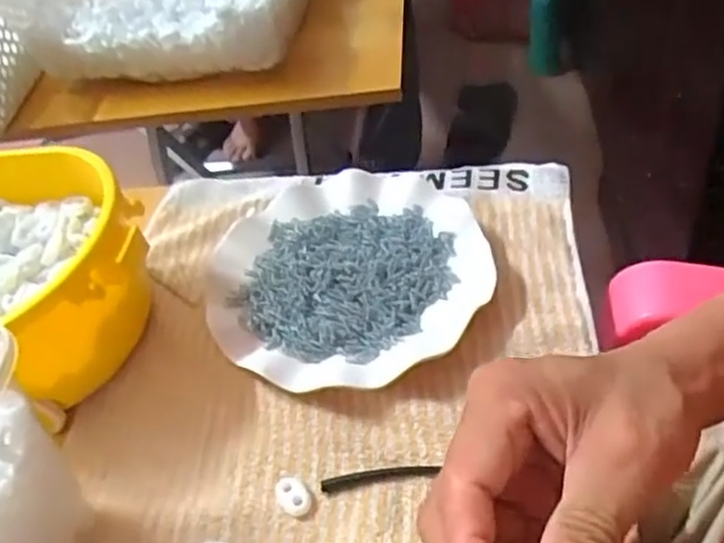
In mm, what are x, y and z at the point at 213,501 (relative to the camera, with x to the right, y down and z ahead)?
(-81, 126, 375)

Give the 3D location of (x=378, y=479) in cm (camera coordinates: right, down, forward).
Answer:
(0.9, 11.2, 37.0)

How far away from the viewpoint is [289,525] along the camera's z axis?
0.362 m

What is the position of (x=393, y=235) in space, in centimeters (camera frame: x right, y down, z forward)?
(2.2, -2.5, 47.2)

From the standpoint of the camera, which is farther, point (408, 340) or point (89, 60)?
point (89, 60)

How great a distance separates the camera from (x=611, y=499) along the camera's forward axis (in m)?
0.229

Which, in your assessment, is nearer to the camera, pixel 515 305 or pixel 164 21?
pixel 515 305

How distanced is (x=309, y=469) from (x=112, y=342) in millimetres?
142

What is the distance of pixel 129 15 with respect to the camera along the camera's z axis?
2.260 ft

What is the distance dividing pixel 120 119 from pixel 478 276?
1.409 feet

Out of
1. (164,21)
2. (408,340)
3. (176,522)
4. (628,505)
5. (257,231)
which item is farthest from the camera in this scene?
(164,21)

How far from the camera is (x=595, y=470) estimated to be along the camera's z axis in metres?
0.233

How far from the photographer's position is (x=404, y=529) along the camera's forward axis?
1.150ft

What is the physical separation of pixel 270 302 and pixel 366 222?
0.093m

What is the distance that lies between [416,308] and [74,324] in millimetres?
201

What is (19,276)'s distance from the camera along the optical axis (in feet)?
1.426

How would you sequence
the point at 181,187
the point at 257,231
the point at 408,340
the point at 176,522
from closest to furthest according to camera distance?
1. the point at 176,522
2. the point at 408,340
3. the point at 257,231
4. the point at 181,187

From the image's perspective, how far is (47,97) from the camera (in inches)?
29.71

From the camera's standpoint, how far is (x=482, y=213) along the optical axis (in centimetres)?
49.7

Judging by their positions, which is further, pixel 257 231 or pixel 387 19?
pixel 387 19

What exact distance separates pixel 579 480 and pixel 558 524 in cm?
1.6

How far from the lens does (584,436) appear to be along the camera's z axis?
0.237 meters

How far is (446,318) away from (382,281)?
2.06 inches
